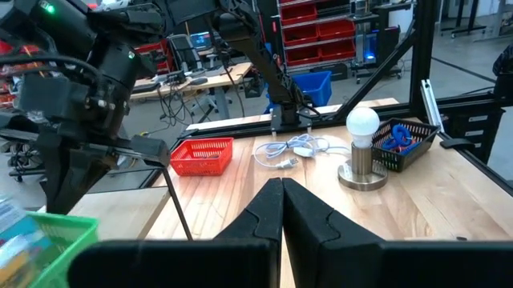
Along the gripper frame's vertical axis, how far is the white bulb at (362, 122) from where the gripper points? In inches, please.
2.6in down
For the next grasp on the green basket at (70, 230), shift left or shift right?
left
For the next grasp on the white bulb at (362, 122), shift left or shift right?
right
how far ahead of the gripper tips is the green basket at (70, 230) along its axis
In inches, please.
4.3in
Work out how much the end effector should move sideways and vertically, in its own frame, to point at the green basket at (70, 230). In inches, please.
7.6in left / 4.2in down
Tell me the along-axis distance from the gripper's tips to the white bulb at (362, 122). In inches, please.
14.4in
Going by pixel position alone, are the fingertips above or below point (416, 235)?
above
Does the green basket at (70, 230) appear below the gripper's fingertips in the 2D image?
yes
